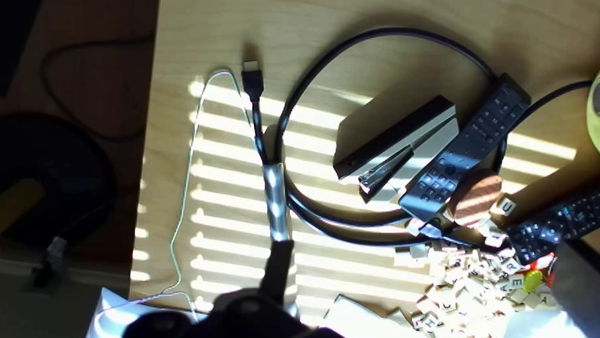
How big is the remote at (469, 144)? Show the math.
True size ≈ 17.7 cm
Opposite edges: (410, 214), (519, 87)
Size in the image = sqrt((519 - 410)^2 + (214 - 87)^2) = 167 px
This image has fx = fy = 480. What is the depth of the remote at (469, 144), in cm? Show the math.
Depth = focal length * true size / size in the image = 480 * 17.7 / 167 = 50.9 cm
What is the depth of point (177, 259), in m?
0.55
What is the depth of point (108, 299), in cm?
55.3
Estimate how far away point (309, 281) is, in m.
0.59
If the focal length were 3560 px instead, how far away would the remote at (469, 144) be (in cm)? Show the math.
Depth = focal length * true size / size in the image = 3560 * 17.7 / 167 = 377.3 cm
